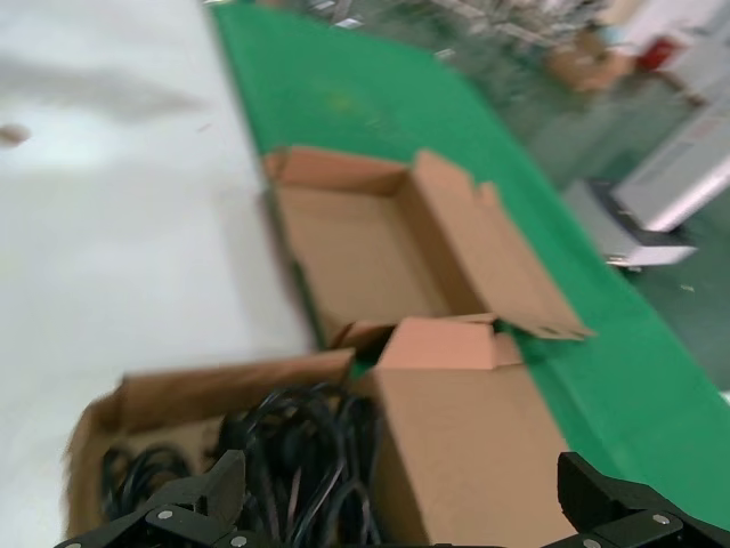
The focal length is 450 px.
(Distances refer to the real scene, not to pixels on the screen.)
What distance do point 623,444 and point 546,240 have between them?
0.35 m

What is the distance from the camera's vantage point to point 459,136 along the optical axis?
856 mm

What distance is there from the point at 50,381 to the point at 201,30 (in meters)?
0.62

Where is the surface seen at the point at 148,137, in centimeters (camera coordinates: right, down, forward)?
(-25.4, -16.1, 51.5)

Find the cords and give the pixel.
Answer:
[302,451]

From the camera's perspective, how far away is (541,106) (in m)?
3.76

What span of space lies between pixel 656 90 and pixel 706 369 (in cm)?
497.9

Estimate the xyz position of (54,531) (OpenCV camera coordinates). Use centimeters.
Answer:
(-19.4, 15.7, 27.3)

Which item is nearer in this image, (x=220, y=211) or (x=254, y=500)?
(x=254, y=500)

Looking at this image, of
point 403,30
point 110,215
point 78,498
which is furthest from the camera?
point 403,30

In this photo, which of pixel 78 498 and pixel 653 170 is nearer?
pixel 78 498

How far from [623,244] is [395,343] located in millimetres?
2135

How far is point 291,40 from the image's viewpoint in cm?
81.2

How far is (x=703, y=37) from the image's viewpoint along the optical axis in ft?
18.63

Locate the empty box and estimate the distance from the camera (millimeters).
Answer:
(343,246), 526 millimeters

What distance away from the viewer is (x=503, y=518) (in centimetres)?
37.3

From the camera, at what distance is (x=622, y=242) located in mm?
2145

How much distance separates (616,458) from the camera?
497 mm

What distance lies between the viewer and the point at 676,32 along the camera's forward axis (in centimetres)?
558.6
